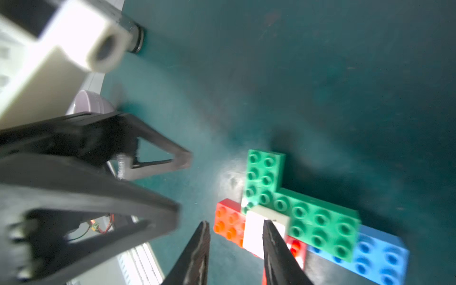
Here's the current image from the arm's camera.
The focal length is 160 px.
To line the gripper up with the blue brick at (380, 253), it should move 11 centimetres to the right and 4 centimetres down.
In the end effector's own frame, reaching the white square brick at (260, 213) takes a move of 3 centimetres to the right, 3 centimetres down and 4 centimetres forward.
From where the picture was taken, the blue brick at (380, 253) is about 12 centimetres away.
